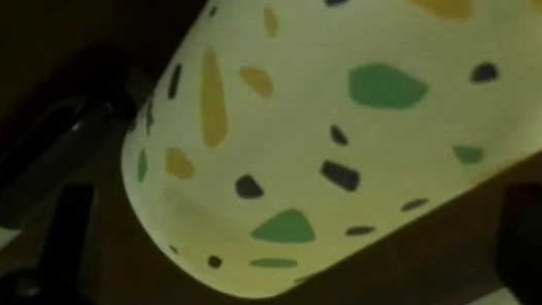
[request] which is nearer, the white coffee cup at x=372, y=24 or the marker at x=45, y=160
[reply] the white coffee cup
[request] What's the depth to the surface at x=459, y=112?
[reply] ~12.8 centimeters
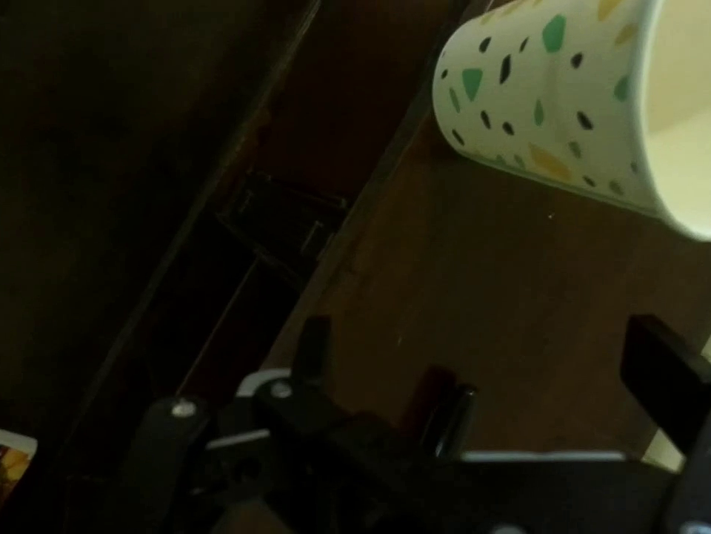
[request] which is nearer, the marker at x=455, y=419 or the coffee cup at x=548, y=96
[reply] the coffee cup
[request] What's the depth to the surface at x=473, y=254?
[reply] ~25.3 centimeters
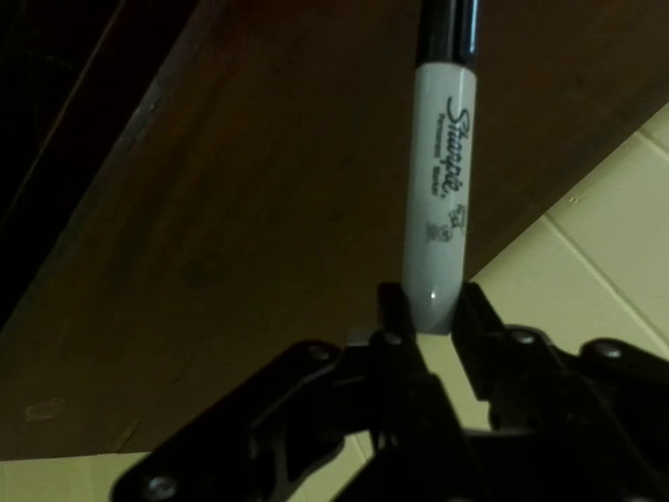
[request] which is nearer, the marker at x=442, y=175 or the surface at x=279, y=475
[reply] the surface at x=279, y=475
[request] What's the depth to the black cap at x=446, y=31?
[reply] ~15.2 centimeters
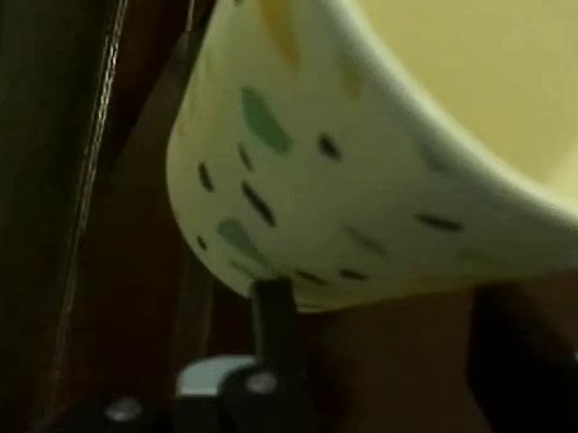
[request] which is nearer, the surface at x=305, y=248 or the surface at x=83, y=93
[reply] the surface at x=305, y=248
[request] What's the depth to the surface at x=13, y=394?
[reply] ~42.5 centimeters
